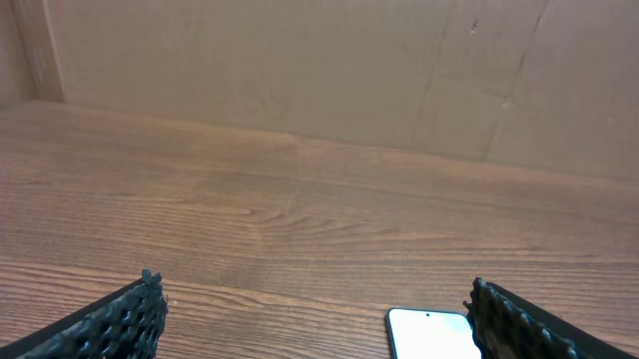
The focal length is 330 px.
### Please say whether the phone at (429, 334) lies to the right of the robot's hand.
Yes

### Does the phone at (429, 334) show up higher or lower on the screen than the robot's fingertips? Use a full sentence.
In the photo, the phone at (429, 334) appears lower than the robot's fingertips.

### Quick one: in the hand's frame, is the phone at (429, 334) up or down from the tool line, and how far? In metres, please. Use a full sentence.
For the arm to point straight at the phone at (429, 334), its up/down shift in the tool frame is 0.167 metres down.

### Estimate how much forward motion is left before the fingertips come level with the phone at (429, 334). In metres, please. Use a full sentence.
The fingertips would come level with the phone at (429, 334) after a forward move of 0.118 metres.

